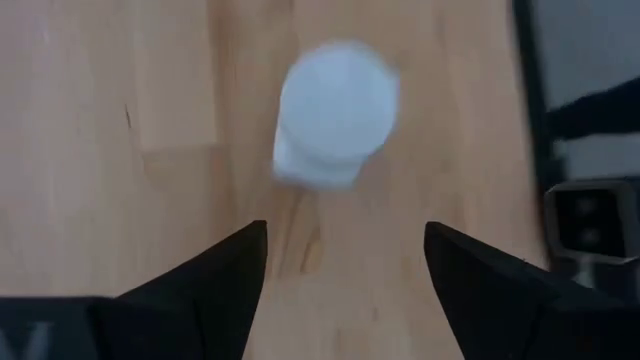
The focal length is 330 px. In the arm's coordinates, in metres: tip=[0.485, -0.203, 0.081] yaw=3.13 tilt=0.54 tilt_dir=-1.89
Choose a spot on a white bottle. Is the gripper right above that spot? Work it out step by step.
White bottle: pixel (341, 88)
Going straight down, the gripper lands at: (315, 237)
Gap right in the image ≈ -0.006 m (measured parallel to the ground, though from here the point appears right of the landing spot)
Gap up in the image ≈ 0.049 m
Image right, in the arm's axes = (cos(yaw), sin(yaw)) = (cos(3.13), sin(3.13)) = (-1.000, 0.012)
Image up, in the arm's axes = (-sin(yaw), cos(yaw)) = (-0.012, -1.000)
Move = gap right × image right + gap up × image up = -0.006 × (-1.000, 0.012) + 0.049 × (-0.012, -1.000) = (0.005, -0.049) m
Target = tip + move = (0.485, -0.203) + (0.005, -0.049) = (0.490, -0.252) m
Distance to move = √(0.005² + (-0.049)²) = 0.049 m
Lined up (within 0.02 m)? 0.049 ≥ 0.02, so no
